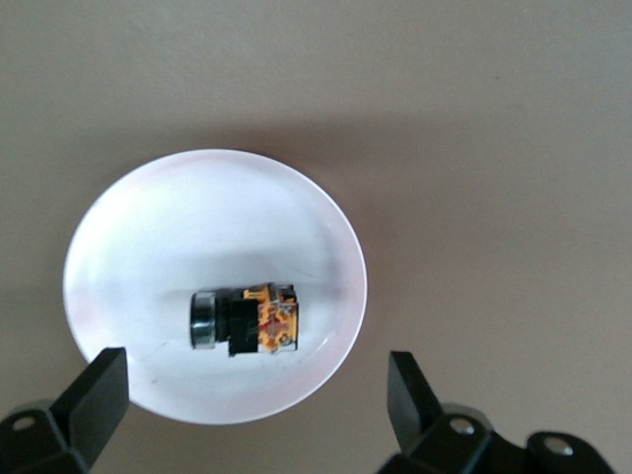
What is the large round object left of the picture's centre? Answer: It is a white plate.
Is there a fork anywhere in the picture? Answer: No, there is no fork in the picture.
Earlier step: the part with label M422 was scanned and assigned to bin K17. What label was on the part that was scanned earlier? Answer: M422
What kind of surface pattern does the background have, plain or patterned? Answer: Plain, with no pattern
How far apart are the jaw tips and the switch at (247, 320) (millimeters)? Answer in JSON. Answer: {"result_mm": 104}
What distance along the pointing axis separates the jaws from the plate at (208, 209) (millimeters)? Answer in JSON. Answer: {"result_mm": 117}
